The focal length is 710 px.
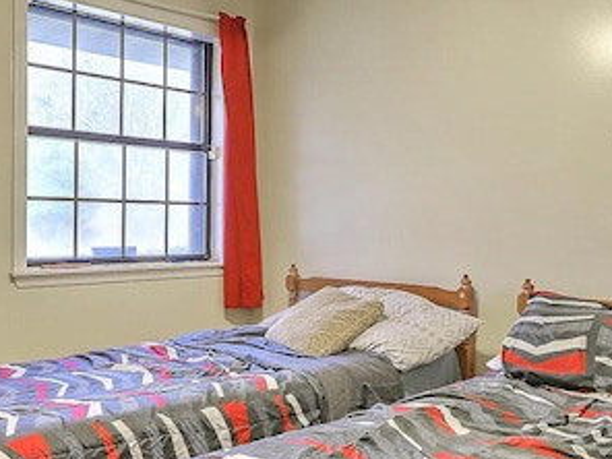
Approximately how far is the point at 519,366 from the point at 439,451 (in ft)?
2.61

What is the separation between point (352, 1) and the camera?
3.66 metres

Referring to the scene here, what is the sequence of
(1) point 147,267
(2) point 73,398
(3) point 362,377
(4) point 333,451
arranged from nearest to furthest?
(4) point 333,451 < (2) point 73,398 < (3) point 362,377 < (1) point 147,267

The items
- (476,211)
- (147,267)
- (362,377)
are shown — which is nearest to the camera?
(362,377)

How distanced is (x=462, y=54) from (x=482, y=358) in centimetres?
136

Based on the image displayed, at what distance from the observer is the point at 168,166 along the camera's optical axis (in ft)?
12.9

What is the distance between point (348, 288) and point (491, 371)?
89cm

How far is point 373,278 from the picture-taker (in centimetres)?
357

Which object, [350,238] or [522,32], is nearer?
[522,32]

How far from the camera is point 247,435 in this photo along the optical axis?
2.20 m

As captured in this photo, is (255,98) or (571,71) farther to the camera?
(255,98)

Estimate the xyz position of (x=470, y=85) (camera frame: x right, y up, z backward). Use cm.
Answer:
(73, 63, -319)

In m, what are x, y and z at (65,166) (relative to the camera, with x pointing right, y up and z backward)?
(-1.20, 0.31, -3.51)

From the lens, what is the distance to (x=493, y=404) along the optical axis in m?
2.13

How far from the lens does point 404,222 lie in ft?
11.3

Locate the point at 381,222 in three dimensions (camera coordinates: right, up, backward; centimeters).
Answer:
(37, 3, -353)

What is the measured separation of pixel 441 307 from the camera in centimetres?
315

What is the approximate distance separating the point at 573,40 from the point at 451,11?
0.61 metres

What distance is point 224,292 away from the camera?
4.07 m

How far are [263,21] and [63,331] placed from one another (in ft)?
6.75

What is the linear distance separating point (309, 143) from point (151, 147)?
851 millimetres

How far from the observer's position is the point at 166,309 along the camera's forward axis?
3818 millimetres
